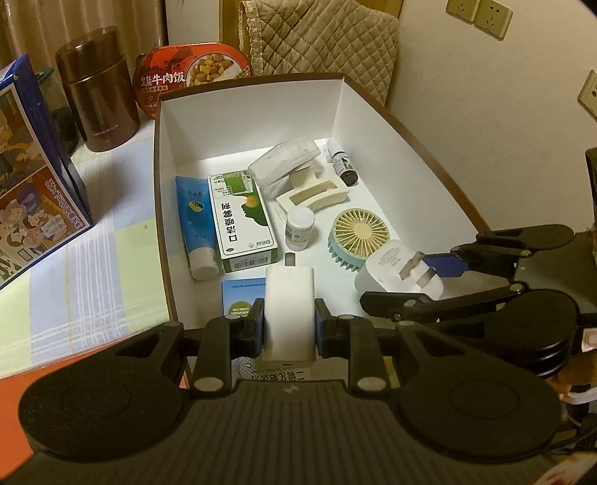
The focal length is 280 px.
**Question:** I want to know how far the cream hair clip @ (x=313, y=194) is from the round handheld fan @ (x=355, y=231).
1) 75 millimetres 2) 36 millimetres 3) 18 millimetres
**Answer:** 1

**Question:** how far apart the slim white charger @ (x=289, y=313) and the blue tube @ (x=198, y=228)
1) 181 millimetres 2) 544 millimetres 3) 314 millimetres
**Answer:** 1

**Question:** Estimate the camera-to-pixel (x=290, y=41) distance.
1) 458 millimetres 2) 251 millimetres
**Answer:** 1

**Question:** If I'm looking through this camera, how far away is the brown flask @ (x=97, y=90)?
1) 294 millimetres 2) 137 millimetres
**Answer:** 1

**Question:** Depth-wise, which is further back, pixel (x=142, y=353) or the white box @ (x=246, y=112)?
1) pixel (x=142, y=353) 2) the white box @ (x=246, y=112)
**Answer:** 2

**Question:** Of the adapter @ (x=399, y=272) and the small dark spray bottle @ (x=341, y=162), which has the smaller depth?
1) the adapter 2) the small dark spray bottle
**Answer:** 1

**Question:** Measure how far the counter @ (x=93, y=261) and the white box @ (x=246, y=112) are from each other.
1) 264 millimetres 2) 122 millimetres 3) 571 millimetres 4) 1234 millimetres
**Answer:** 1

